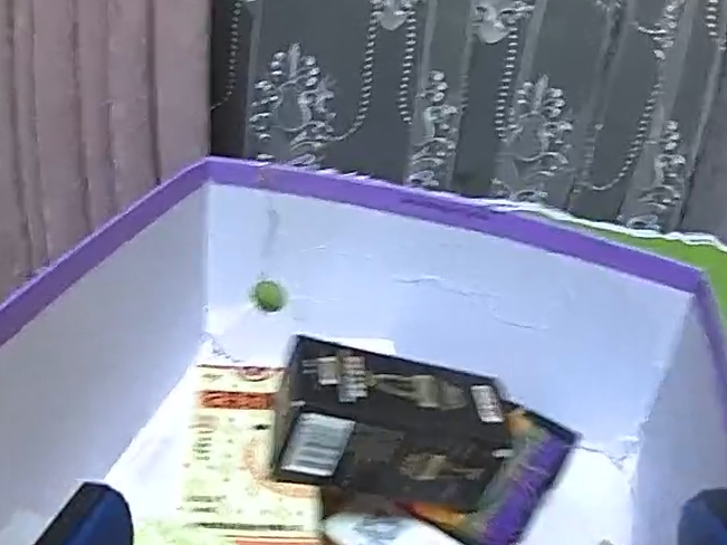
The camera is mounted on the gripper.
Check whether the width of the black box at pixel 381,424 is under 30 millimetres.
No.
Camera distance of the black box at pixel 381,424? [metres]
Approx. 0.244 metres.
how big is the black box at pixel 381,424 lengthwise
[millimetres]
Approx. 88 millimetres.
